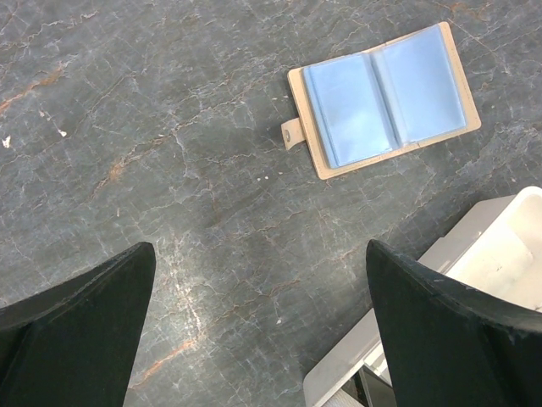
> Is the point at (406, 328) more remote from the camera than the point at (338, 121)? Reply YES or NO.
NO
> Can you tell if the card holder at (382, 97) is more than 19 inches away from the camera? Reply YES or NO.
NO
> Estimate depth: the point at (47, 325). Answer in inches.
3 inches
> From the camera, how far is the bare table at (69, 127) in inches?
13 inches
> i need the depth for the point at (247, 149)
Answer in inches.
13 inches
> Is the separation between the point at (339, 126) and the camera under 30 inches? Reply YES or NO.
YES
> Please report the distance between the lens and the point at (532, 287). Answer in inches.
13 inches
